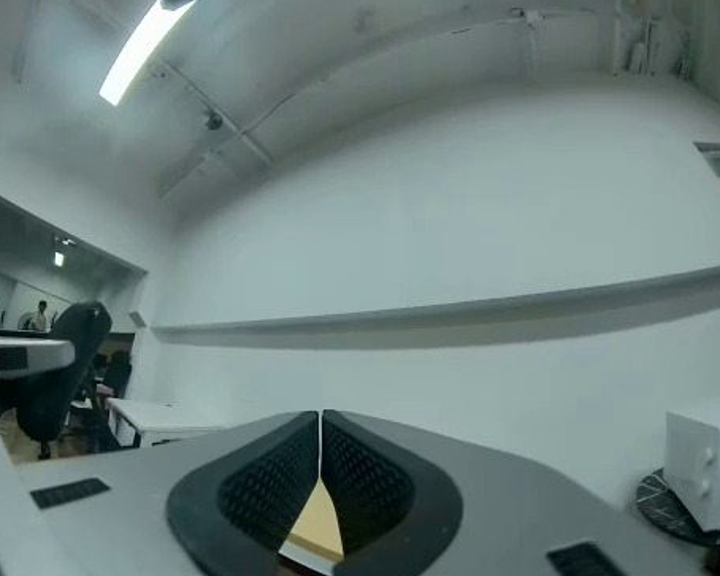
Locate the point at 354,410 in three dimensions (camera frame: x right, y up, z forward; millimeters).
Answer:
(-15, -604, 1108)

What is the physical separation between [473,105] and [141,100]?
288.7 centimetres

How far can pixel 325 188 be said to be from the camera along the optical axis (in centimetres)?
160.6

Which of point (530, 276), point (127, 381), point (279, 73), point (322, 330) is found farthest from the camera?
point (127, 381)

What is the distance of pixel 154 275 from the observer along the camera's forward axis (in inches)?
90.57

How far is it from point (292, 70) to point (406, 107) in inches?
38.12

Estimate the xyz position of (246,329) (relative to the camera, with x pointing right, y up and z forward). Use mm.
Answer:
(-831, -307, 1618)

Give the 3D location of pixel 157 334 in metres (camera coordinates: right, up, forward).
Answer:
(-2.316, -0.536, 2.145)

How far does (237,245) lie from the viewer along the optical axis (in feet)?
5.982

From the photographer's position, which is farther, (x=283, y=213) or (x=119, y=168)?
(x=119, y=168)

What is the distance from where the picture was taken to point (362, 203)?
1.401 meters

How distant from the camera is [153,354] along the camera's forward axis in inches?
80.65

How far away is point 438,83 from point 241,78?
1592mm

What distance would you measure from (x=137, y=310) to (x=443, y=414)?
3.147 m

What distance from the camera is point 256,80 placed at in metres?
1.527

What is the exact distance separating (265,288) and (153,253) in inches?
87.74

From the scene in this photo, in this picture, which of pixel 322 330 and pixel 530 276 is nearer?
pixel 530 276

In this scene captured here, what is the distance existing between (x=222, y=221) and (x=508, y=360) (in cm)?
253.9

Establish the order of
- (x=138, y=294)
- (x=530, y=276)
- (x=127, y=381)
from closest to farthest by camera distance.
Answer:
(x=530, y=276)
(x=127, y=381)
(x=138, y=294)

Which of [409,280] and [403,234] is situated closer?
[409,280]

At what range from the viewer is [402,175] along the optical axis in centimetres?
136.3

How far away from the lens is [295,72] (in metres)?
1.516

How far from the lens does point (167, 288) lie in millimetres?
2181
